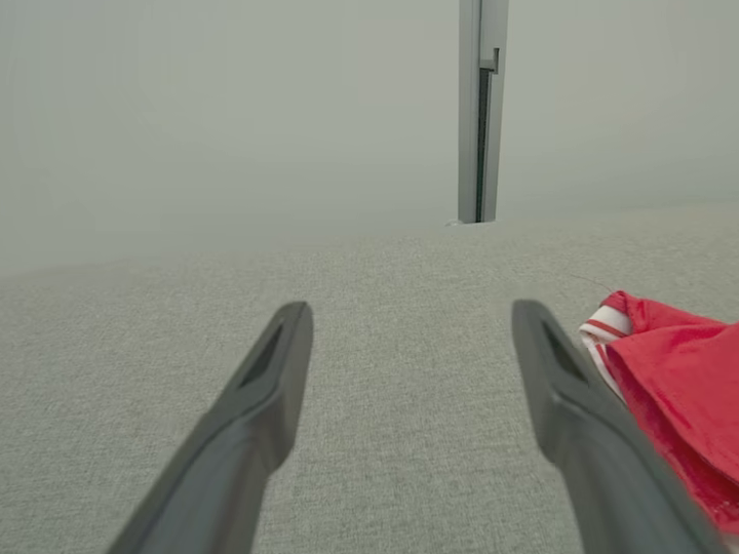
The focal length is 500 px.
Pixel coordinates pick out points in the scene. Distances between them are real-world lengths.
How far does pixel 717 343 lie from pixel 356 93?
1.981 feet

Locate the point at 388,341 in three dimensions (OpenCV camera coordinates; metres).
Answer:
(0.012, 0.040, 0.311)

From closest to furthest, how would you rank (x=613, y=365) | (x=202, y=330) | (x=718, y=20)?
(x=613, y=365), (x=202, y=330), (x=718, y=20)

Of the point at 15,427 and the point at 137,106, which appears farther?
the point at 137,106

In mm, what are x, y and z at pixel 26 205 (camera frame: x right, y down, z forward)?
(-505, -105, 788)

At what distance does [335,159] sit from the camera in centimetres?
76.6

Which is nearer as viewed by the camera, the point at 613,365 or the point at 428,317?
the point at 613,365

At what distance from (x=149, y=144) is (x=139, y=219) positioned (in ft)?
0.393

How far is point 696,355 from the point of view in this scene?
0.750 ft

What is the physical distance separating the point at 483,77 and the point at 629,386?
0.597 metres

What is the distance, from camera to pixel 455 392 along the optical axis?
0.870ft

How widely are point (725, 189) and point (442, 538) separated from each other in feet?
2.735

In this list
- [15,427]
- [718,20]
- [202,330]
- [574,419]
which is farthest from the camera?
[718,20]

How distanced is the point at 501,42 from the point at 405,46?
133 mm

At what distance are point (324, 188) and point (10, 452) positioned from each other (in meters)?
0.578

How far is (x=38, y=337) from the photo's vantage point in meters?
0.368

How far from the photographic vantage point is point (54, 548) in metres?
0.217

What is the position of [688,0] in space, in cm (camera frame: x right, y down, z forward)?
(43.9, -38.5, 64.4)

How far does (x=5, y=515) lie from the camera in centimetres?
23.3

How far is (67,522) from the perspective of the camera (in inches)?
8.92

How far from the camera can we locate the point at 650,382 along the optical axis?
22.2 cm

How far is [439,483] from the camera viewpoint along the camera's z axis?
220 mm
